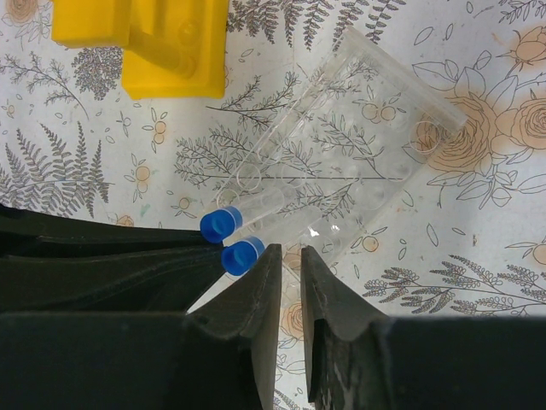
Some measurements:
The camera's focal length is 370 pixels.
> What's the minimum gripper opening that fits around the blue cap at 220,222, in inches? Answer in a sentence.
The real width of the blue cap at 220,222 is roughly 0.5 in.
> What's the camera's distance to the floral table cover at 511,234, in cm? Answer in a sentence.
The distance between the lens and the floral table cover at 511,234 is 19.2 cm.
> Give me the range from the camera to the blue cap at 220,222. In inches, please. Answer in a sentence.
The camera is separated from the blue cap at 220,222 by 5.9 in.
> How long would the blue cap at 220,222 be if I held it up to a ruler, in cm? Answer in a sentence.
The longest measurement of the blue cap at 220,222 is around 1.8 cm.
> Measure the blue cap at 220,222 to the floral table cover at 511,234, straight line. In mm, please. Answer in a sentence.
Taking depth into account, the blue cap at 220,222 and the floral table cover at 511,234 are 150 mm apart.
